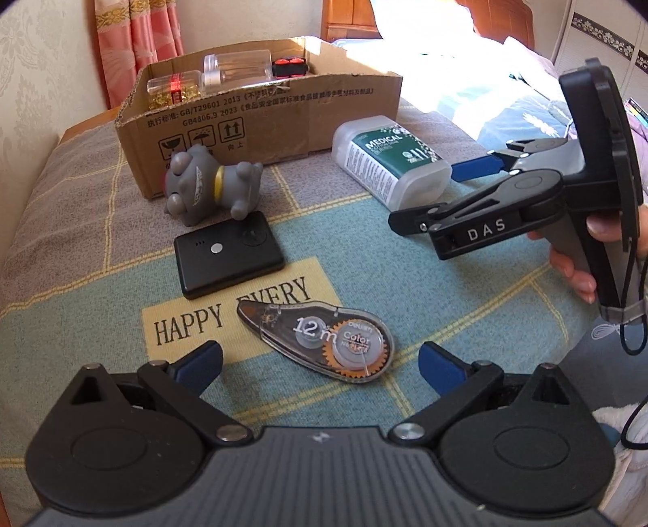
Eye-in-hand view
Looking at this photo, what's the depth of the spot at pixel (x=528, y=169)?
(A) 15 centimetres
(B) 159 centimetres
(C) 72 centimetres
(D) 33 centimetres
A

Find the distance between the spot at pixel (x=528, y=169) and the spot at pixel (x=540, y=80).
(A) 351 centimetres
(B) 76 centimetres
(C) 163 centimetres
C

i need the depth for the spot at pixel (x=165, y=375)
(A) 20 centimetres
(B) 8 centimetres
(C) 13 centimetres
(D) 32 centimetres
B

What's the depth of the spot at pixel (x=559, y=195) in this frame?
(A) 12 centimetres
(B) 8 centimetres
A

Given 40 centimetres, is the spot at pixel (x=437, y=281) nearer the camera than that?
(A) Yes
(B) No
A

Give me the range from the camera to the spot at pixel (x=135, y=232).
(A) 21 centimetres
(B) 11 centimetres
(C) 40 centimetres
A

